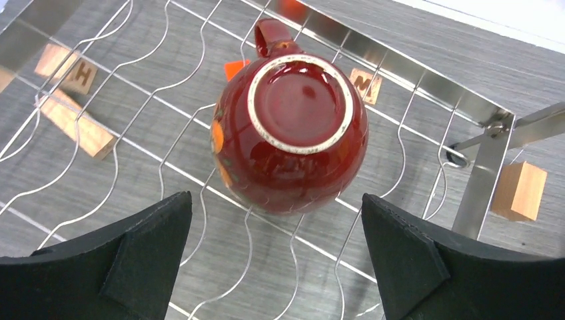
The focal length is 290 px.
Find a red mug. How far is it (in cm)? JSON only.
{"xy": [289, 130], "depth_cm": 14.6}
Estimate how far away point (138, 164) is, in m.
0.265
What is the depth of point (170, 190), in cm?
26.2
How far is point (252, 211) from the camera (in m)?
0.263
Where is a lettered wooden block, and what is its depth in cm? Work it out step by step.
Position in the image: (516, 199)
Endpoints: (511, 220), (527, 163)
Apparent span = √((527 − 511)² + (220 − 163)²) = 59 px
Actual span ≈ 5.5 cm
Distance from the camera = focal length × actual span ÷ apparent span = 290 × 5.5 ÷ 59 = 27.0 cm
